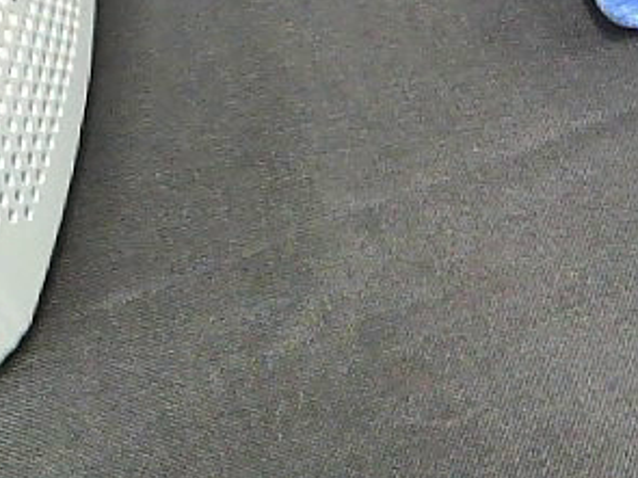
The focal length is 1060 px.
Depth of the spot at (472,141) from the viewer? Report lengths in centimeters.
Roughly 48.6 centimeters
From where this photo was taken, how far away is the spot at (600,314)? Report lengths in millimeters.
Roughly 416 millimeters
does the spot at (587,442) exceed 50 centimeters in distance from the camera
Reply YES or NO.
NO
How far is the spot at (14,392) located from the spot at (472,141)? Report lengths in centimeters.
Roughly 22.2 centimeters
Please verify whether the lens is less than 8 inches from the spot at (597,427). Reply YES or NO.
NO
